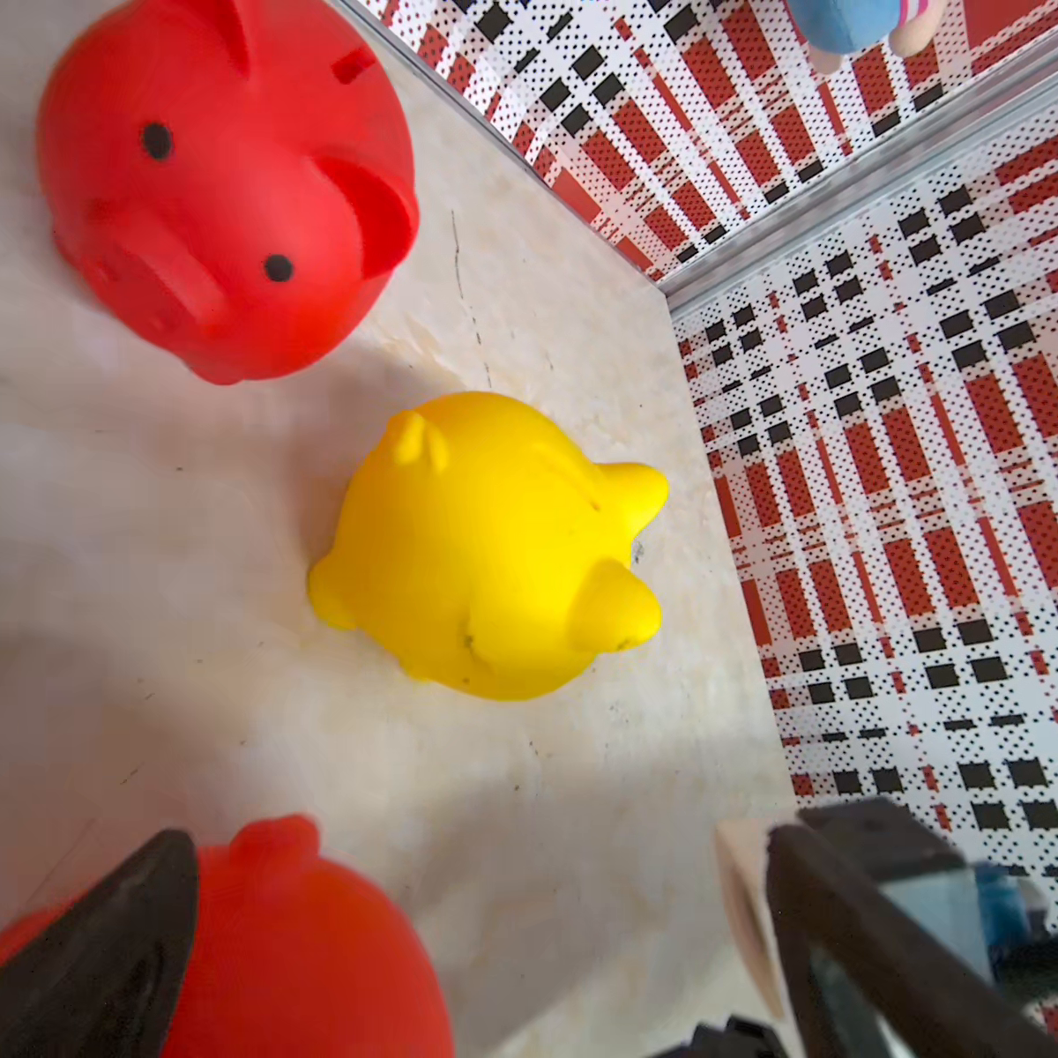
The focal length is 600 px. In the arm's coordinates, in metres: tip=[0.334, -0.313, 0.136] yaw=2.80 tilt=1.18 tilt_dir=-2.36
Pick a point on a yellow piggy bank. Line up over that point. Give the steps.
Yellow piggy bank: at (483, 541)
Where the gripper would land: (161, 870)
Error right in the picture ≈ 0.045 m
Error up in the picture ≈ 0.086 m
Picture right, in the arm's axes = (cos(yaw), sin(yaw)) = (cos(2.80), sin(2.80)) = (-0.942, 0.335)
Picture up, in the arm's axes = (-sin(yaw), cos(yaw)) = (-0.335, -0.942)
Move = error right · picture right + error up · picture up = 0.045 · (-0.942, 0.335) + 0.086 · (-0.335, -0.942) = (-0.071, -0.066) m
New position = tip + move = (0.334, -0.313) + (-0.071, -0.066) = (0.263, -0.379) m
Distance to move = √((-0.071)² + (-0.066)²) = 0.097 m
Lined up before the move (within 0.02 m)? 0.097 ≥ 0.02, so no
